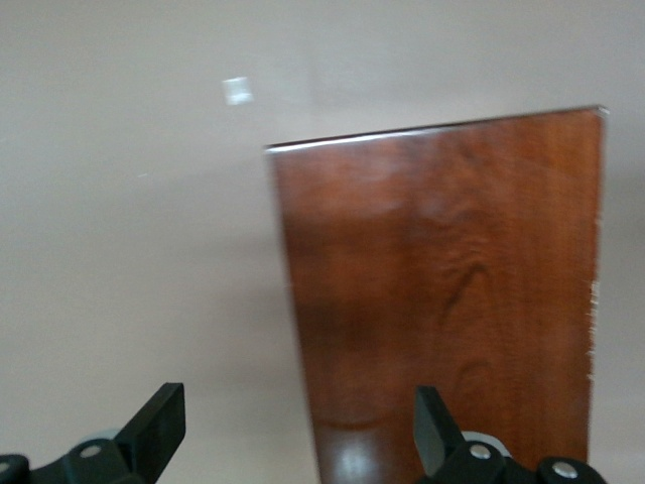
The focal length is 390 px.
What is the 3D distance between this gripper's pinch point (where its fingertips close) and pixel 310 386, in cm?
19.5

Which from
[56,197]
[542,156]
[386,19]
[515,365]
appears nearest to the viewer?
[542,156]

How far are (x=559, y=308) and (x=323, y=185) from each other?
0.741 ft

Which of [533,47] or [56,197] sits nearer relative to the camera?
[533,47]

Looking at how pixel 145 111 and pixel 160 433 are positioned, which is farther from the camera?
pixel 145 111

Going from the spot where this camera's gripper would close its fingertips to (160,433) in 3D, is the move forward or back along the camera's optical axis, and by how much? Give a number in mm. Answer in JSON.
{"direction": "back", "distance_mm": 35}

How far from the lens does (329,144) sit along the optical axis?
11.86 inches

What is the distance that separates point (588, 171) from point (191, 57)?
0.445m

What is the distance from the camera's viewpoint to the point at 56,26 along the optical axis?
1.545 ft

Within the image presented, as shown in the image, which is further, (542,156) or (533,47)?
(533,47)

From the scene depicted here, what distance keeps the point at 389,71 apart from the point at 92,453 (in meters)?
0.485

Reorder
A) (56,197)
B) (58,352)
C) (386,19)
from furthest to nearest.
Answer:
1. (58,352)
2. (56,197)
3. (386,19)

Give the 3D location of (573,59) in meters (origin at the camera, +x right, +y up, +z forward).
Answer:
(0.305, 0.229, 0.475)

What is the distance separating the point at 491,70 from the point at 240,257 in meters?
0.402

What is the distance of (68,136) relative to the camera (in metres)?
0.502

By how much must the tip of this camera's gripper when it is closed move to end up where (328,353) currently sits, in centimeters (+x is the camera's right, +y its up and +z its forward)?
(1.2, -3.1, 17.7)

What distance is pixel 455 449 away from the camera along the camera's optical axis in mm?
110

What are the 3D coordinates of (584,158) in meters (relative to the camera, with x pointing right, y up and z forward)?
(0.200, 0.068, 0.300)

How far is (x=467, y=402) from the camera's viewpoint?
1.157 ft

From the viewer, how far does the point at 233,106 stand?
49.1 centimetres

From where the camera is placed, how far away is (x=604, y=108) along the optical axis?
0.488m

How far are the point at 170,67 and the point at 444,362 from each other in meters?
0.461

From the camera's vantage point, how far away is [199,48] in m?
0.475

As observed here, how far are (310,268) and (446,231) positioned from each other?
0.376 feet

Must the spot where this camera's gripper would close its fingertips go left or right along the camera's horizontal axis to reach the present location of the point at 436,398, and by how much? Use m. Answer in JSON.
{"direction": "right", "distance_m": 0.049}

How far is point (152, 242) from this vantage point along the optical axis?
53.4 cm

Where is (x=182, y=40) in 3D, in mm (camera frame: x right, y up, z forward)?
(-174, 251, 473)
